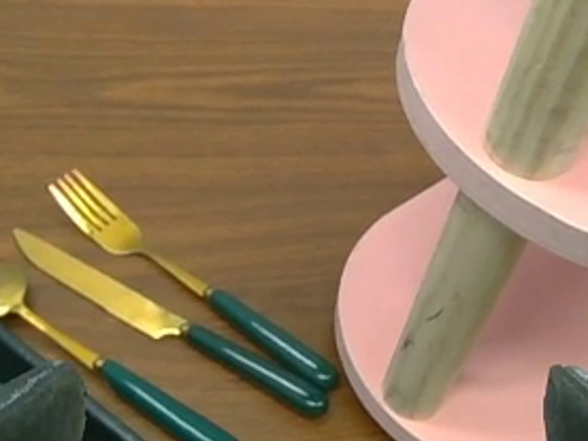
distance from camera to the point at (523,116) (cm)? 24.2
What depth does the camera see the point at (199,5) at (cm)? 61.6
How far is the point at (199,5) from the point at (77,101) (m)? 0.132
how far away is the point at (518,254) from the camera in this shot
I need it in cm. 29.1
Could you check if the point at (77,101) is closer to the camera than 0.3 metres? no
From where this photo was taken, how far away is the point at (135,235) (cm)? 46.6
